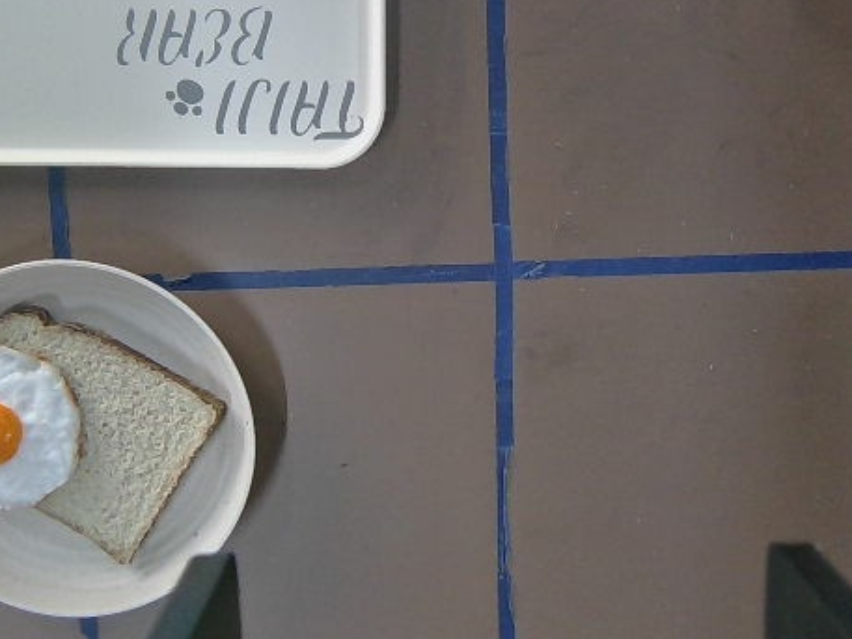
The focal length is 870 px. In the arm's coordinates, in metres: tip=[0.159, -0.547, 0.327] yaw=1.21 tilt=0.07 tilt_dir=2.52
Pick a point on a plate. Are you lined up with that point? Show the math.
Plate: pixel (19, 572)
Going straight down, the gripper lands at: (446, 331)
Error right in the picture ≈ -0.242 m
Error up in the picture ≈ -0.128 m
Picture right, in the arm's axes = (cos(yaw), sin(yaw)) = (cos(1.21), sin(1.21)) = (0.353, 0.936)
Picture up, in the arm's axes = (-sin(yaw), cos(yaw)) = (-0.936, 0.353)
Move = error right * picture right + error up * picture up = -0.242 * (0.353, 0.936) + (-0.128) * (-0.936, 0.353) = (0.034, -0.272) m
Goal = tip + move = (0.159, -0.547) + (0.034, -0.272) = (0.193, -0.819) m
Length of the move = sqrt(0.034^2 + (-0.272)^2) = 0.274 m
Lined up (within 0.02 m)? 0.274 >= 0.02, so no
